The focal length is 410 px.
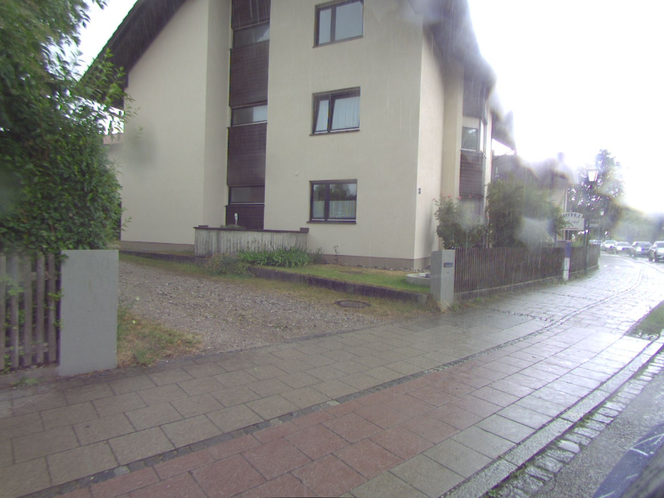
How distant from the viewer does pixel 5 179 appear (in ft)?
12.2

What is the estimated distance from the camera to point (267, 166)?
15.0m

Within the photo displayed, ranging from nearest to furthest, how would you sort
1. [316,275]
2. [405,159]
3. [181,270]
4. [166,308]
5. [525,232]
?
[166,308] → [316,275] → [181,270] → [405,159] → [525,232]

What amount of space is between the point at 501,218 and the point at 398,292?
1025 centimetres

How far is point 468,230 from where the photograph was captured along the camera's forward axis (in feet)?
45.4

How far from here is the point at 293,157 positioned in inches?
570

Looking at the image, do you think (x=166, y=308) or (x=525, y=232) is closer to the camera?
(x=166, y=308)

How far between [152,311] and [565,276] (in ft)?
42.7

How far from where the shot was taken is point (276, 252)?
40.5 ft

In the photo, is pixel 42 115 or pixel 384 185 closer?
pixel 42 115

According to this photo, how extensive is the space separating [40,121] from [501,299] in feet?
28.7

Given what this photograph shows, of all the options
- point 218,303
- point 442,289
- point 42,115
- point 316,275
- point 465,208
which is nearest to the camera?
point 42,115

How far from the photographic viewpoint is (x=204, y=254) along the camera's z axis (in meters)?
12.2

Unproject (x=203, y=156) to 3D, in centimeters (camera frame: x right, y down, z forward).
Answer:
(-468, -324, 1469)

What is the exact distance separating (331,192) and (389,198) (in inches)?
124

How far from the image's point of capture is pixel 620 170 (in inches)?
1910

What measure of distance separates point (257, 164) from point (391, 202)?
5.33 metres

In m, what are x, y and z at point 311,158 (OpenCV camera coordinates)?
(-0.72, -3.01, 14.18)

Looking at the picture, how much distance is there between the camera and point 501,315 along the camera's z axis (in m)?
7.63

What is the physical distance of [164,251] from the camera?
13599 mm

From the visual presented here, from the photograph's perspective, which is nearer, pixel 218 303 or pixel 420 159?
pixel 218 303

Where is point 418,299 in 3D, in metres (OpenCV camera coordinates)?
(1.70, 0.94, 8.21)

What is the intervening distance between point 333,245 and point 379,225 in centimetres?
170
